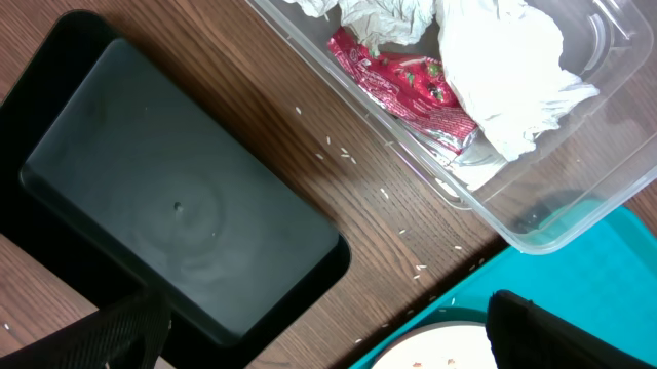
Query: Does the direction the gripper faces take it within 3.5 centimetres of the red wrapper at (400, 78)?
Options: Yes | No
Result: No
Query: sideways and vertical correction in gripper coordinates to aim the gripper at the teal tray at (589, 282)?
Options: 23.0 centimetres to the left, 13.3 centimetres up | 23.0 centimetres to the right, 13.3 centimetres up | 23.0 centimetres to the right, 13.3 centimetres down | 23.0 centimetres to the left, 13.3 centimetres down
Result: 23.0 centimetres to the right, 13.3 centimetres down
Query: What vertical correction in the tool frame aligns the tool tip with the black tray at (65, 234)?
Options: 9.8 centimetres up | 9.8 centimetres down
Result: 9.8 centimetres down
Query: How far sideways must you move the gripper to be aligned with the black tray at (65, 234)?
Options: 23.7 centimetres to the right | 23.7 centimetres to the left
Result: 23.7 centimetres to the left
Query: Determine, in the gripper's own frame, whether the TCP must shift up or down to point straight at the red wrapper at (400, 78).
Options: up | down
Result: up
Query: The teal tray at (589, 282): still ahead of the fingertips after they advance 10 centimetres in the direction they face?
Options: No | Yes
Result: Yes
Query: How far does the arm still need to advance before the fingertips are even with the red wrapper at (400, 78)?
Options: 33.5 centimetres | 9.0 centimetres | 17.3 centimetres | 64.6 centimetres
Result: 17.3 centimetres
